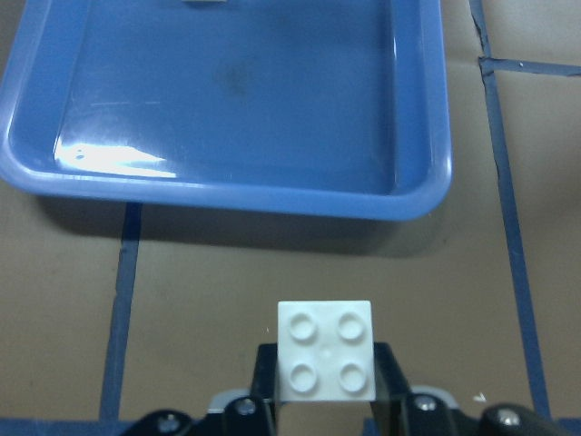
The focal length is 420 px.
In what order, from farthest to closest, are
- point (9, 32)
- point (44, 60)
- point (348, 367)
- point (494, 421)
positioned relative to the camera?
point (9, 32) → point (44, 60) → point (348, 367) → point (494, 421)

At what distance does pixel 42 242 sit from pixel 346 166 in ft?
0.622

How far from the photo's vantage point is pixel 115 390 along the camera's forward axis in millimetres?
224

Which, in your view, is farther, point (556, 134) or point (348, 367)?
point (556, 134)

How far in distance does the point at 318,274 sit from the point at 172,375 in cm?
9.8

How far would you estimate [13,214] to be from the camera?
248 mm

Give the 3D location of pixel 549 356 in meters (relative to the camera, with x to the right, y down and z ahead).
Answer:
(0.150, 0.084, 0.247)

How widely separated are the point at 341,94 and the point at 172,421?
24.0 cm

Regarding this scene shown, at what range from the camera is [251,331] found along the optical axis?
0.781 feet

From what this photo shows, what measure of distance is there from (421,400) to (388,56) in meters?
0.255

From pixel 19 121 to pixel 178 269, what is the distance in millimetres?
123

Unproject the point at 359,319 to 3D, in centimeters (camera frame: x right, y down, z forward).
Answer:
(2.1, 3.4, 13.9)

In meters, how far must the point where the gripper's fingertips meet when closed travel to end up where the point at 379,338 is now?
0.092

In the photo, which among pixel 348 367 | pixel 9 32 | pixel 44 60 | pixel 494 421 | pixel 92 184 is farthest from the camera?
pixel 9 32

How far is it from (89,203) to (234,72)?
12.9cm

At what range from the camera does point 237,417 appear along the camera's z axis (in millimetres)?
108

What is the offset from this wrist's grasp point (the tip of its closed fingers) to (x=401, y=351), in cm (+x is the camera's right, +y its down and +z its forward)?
(5.0, 1.9, 8.2)

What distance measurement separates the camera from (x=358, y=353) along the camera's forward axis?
136 mm

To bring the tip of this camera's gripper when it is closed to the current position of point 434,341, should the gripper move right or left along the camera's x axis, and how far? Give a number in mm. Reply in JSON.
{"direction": "right", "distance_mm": 70}

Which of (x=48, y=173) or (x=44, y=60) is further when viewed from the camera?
(x=44, y=60)

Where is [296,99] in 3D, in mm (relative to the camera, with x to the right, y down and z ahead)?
(0, -79, 288)

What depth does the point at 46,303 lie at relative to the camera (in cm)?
23.4

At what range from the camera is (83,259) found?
243mm

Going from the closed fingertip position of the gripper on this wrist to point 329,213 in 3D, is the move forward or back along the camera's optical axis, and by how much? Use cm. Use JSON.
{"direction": "forward", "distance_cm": 6.9}

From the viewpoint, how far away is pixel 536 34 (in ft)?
1.058

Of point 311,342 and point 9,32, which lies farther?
point 9,32

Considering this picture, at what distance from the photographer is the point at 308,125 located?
28.2cm
